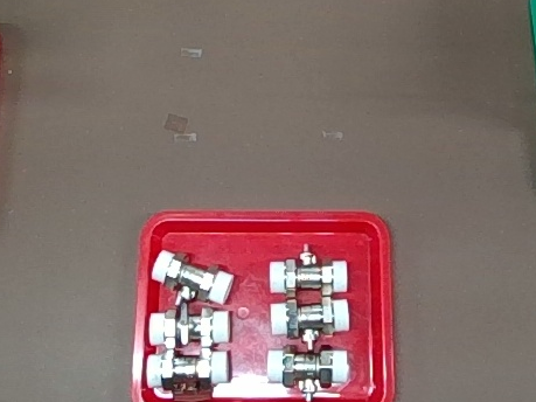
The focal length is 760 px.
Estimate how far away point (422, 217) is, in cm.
106.6
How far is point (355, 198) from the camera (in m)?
1.078
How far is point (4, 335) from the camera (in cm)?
101.5
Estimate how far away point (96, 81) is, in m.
1.132
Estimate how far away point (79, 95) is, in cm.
112.9
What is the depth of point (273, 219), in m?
1.040
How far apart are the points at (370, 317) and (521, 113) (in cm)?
37.1
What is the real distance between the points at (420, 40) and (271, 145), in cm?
27.7
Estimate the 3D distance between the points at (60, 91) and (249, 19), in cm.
30.2
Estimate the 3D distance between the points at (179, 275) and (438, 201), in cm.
37.3
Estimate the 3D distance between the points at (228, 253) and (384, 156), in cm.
26.2
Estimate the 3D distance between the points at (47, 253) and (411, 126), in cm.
54.4
